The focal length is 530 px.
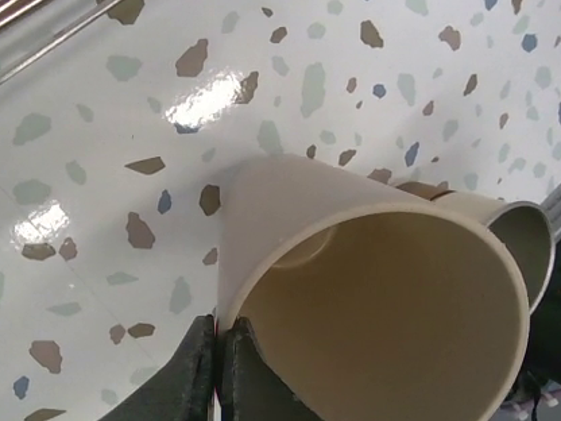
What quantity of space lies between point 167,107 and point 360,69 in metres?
0.114

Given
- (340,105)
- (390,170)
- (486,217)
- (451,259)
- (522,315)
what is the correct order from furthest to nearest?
(390,170)
(340,105)
(486,217)
(451,259)
(522,315)

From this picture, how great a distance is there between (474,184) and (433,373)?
235 mm

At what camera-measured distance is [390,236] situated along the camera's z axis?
0.206 m

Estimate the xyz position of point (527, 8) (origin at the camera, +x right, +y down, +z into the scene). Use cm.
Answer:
(16.2, -13.2, 35.7)

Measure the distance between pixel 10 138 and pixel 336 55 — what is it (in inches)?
6.60

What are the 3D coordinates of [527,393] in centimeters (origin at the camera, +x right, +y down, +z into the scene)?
(21.9, 16.2, 46.6)

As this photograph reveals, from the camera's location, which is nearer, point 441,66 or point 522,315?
point 522,315

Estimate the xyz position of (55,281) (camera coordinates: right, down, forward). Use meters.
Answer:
(-0.103, 0.032, 0.234)

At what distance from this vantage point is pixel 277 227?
132 millimetres

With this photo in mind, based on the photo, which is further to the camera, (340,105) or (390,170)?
(390,170)

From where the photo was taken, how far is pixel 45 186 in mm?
222

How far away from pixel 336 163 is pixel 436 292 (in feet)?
0.455

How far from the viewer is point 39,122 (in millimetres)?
215

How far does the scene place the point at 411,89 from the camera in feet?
1.049

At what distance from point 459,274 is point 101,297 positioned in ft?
0.542

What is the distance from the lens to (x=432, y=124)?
1.103ft

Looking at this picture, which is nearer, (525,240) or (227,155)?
(227,155)

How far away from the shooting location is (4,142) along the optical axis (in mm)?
210

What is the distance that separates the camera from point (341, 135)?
0.986 feet

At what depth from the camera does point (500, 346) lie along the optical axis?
14.9 cm

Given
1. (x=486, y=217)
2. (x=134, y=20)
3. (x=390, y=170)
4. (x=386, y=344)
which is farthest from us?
(x=390, y=170)

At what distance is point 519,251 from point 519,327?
173 millimetres
